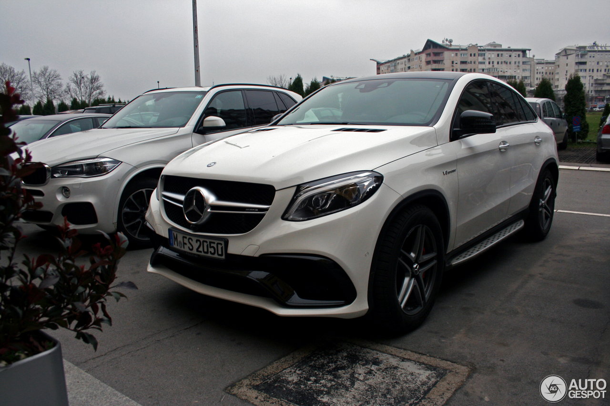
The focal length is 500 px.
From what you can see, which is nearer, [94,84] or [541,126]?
[541,126]

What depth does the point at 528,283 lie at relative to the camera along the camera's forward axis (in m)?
4.08

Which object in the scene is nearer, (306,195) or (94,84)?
(306,195)

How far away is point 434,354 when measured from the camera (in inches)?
112

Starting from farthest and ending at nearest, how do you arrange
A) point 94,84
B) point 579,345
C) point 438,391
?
1. point 94,84
2. point 579,345
3. point 438,391

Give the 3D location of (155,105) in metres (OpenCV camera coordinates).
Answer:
(-1.86, -1.21, 6.16)

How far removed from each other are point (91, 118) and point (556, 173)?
28.3ft

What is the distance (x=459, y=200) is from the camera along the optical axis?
11.5ft

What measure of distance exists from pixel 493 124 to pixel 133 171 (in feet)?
11.2

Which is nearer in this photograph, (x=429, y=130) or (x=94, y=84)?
(x=429, y=130)

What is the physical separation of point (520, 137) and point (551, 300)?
1.61m

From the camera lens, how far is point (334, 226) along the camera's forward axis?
2.61 meters

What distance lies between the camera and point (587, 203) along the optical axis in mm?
7676

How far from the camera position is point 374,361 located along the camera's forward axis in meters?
2.75

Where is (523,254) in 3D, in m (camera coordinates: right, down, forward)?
(2.17, 0.52, 4.92)

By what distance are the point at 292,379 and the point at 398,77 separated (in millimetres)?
2753

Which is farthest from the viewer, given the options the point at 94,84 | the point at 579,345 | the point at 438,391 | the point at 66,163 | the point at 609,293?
the point at 94,84

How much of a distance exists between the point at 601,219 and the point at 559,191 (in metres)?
2.56

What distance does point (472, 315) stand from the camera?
11.3 feet

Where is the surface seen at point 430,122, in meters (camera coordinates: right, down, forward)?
(0.89, -0.57, 3.53)

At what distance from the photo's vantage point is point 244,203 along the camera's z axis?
281 centimetres

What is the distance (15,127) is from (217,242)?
8419 millimetres

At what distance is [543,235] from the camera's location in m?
5.38
